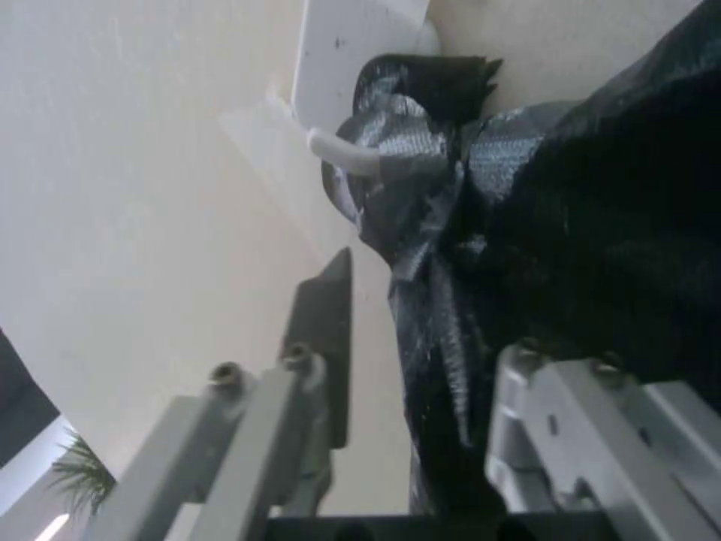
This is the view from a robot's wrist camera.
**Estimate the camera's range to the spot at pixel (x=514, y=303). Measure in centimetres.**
10.0

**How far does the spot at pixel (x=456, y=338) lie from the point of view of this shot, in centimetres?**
9.8

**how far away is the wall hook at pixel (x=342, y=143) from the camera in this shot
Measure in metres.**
0.102

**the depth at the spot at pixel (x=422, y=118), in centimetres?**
10.6

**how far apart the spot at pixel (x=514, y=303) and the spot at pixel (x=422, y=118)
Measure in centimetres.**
4.7

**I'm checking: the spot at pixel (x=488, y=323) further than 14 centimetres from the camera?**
No.

